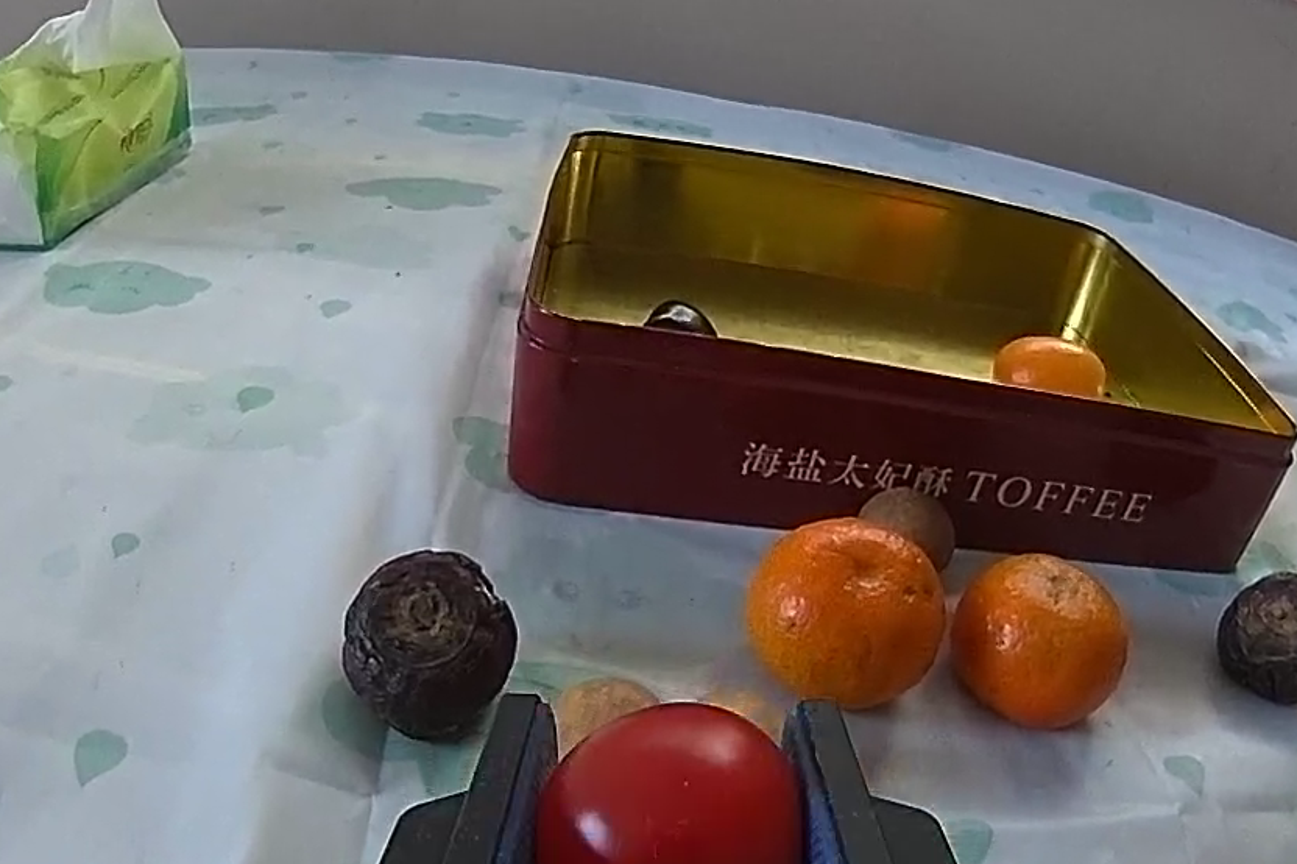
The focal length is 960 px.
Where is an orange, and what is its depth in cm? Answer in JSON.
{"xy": [845, 604], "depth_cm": 18.9}
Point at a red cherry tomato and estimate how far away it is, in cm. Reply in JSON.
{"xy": [672, 830], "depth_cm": 9.6}
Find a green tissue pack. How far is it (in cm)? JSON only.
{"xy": [66, 125], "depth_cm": 32.0}
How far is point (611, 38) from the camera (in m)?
0.735
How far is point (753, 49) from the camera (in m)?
0.736
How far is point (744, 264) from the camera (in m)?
0.397
